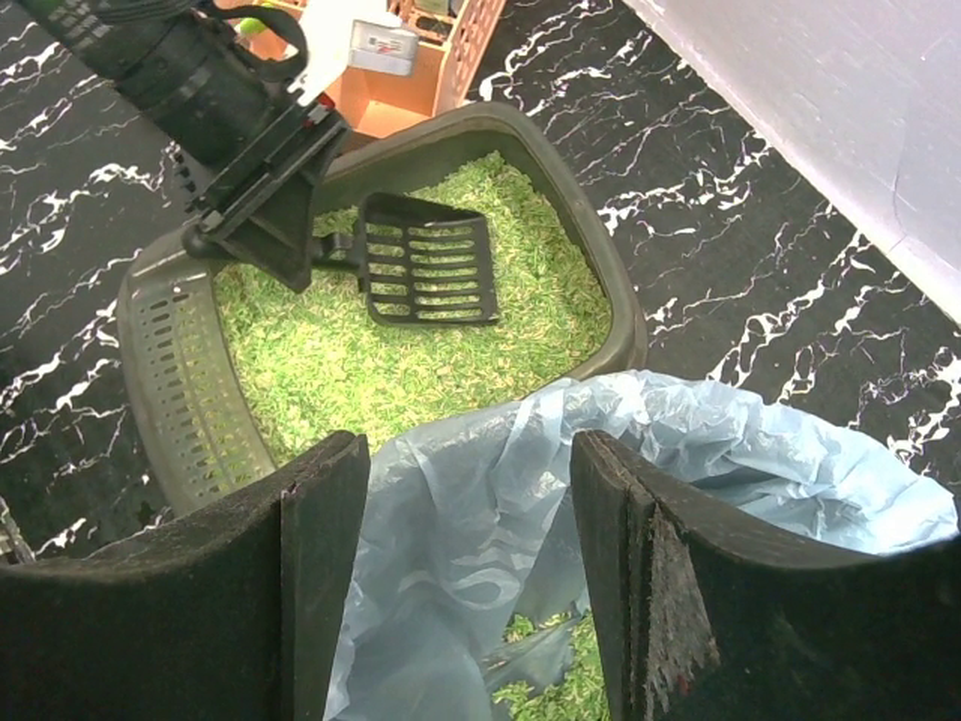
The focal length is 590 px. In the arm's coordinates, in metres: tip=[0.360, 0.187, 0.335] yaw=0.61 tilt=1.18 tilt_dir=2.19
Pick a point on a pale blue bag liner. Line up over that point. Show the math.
Pale blue bag liner: pixel (496, 511)
Where the gripper would land: (456, 459)
Gap right in the picture ≈ 0.013 m
Gap up in the picture ≈ -0.014 m
Picture right, in the arm's axes = (cos(yaw), sin(yaw)) = (cos(0.61), sin(0.61)) = (0.820, 0.573)
Picture up, in the arm's axes = (-sin(yaw), cos(yaw)) = (-0.573, 0.820)
Move = gap right × picture right + gap up × picture up = 0.013 × (0.820, 0.573) + (-0.014) × (-0.573, 0.820) = (0.019, -0.004) m
New position = tip + move = (0.360, 0.187) + (0.019, -0.004) = (0.379, 0.183) m
Length of the move = √(0.019² + (-0.004)²) = 0.019 m
Lined up to begin with (within 0.02 m)? 0.019 < 0.02, so yes
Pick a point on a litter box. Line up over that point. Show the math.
Litter box: pixel (158, 376)
Where the gripper would land: (456, 459)
Gap right in the picture ≈ -0.213 m
Gap up in the picture ≈ 0.087 m
Picture right, in the arm's axes = (cos(yaw), sin(yaw)) = (cos(0.61), sin(0.61)) = (0.820, 0.573)
Picture up, in the arm's axes = (-sin(yaw), cos(yaw)) = (-0.573, 0.820)
Move = gap right × picture right + gap up × picture up = -0.213 × (0.820, 0.573) + 0.087 × (-0.573, 0.820) = (-0.225, -0.051) m
New position = tip + move = (0.360, 0.187) + (-0.225, -0.051) = (0.135, 0.136) m
Length of the move = √((-0.225)² + (-0.051)²) = 0.231 m
Lined up to begin with (within 0.02 m)? 0.231 ≥ 0.02, so no
